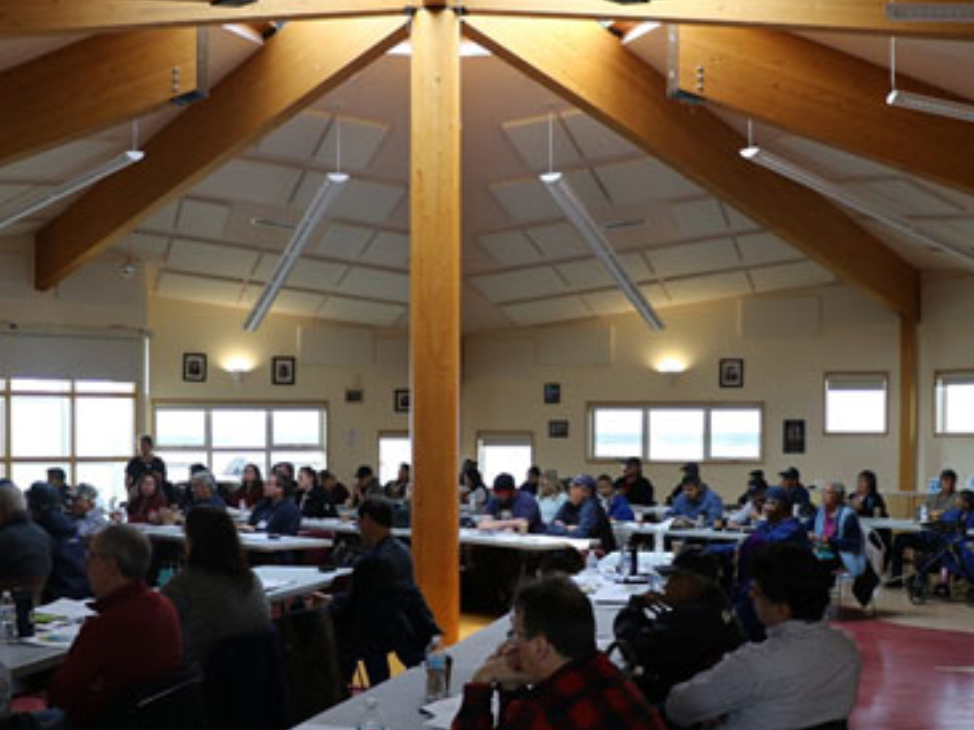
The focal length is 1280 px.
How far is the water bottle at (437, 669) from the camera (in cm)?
386.9
